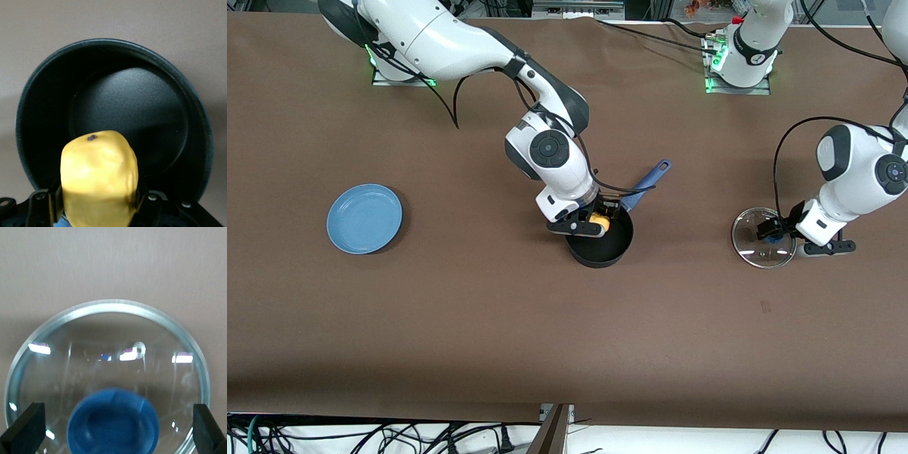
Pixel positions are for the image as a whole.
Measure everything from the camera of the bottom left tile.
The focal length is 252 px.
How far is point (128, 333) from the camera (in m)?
0.213
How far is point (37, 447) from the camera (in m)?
0.139
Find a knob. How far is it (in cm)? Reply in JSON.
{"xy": [113, 426], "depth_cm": 17.7}
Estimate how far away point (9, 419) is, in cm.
20.5
